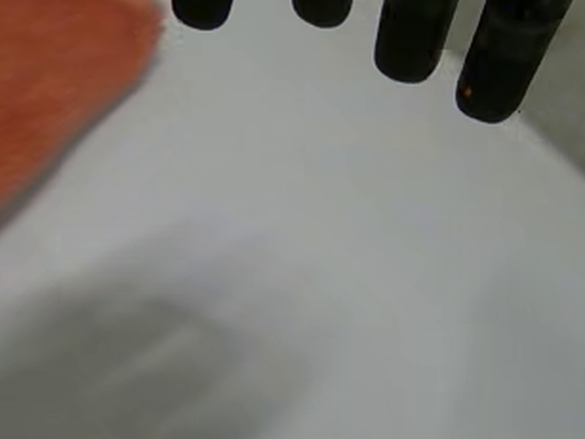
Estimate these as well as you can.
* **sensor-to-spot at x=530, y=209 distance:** 575 millimeters
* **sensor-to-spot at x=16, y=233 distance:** 271 millimeters
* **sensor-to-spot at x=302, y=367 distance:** 311 millimeters
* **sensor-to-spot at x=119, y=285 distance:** 283 millimeters
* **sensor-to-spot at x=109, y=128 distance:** 346 millimeters
